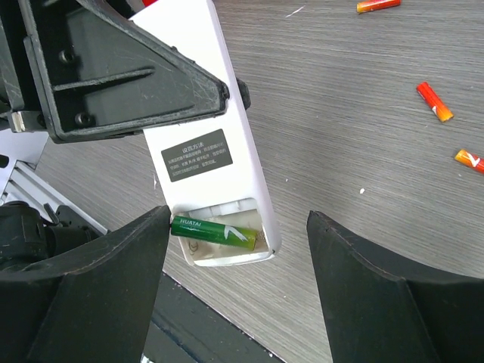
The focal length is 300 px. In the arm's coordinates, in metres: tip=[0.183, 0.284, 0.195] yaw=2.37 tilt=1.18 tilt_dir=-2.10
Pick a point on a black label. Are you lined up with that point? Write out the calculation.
Black label: at (204, 154)
Going straight down, the gripper lands at: (237, 216)
Offset right in the picture ≈ -0.007 m
Offset up in the picture ≈ 0.028 m
Picture right, in the arm's axes = (cos(yaw), sin(yaw)) = (cos(2.37), sin(2.37)) = (-0.717, 0.697)
Picture up, in the arm's axes = (-sin(yaw), cos(yaw)) = (-0.697, -0.717)
Move = offset right × picture right + offset up × picture up = -0.007 × (-0.717, 0.697) + 0.028 × (-0.697, -0.717) = (-0.014, -0.025) m
New position = tip + move = (0.183, 0.284) + (-0.014, -0.025) = (0.169, 0.259) m
Length of the move = √((-0.014)² + (-0.025)²) = 0.029 m
Lined up (within 0.02 m)? 0.029 ≥ 0.02, so no
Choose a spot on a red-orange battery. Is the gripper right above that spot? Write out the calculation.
Red-orange battery: at (471, 160)
Going straight down, the gripper lands at: (237, 216)
Offset right in the picture ≈ 0.127 m
Offset up in the picture ≈ 0.059 m
Picture right, in the arm's axes = (cos(yaw), sin(yaw)) = (cos(2.37), sin(2.37)) = (-0.717, 0.697)
Picture up, in the arm's axes = (-sin(yaw), cos(yaw)) = (-0.697, -0.717)
Move = offset right × picture right + offset up × picture up = 0.127 × (-0.717, 0.697) + 0.059 × (-0.697, -0.717) = (-0.132, 0.046) m
New position = tip + move = (0.183, 0.284) + (-0.132, 0.046) = (0.051, 0.330) m
Length of the move = √((-0.132)² + 0.046²) = 0.140 m
Lined up (within 0.02 m)? 0.140 ≥ 0.02, so no
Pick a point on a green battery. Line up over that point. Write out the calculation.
Green battery: at (212, 232)
Going straight down, the gripper lands at: (237, 216)
Offset right in the picture ≈ -0.010 m
Offset up in the picture ≈ -0.008 m
Picture right, in the arm's axes = (cos(yaw), sin(yaw)) = (cos(2.37), sin(2.37)) = (-0.717, 0.697)
Picture up, in the arm's axes = (-sin(yaw), cos(yaw)) = (-0.697, -0.717)
Move = offset right × picture right + offset up × picture up = -0.010 × (-0.717, 0.697) + (-0.008) × (-0.697, -0.717) = (0.013, -0.001) m
New position = tip + move = (0.183, 0.284) + (0.013, -0.001) = (0.196, 0.283) m
Length of the move = √(0.013² + (-0.001)²) = 0.013 m
Already lined up (within 0.02 m)? 0.013 < 0.02, so yes
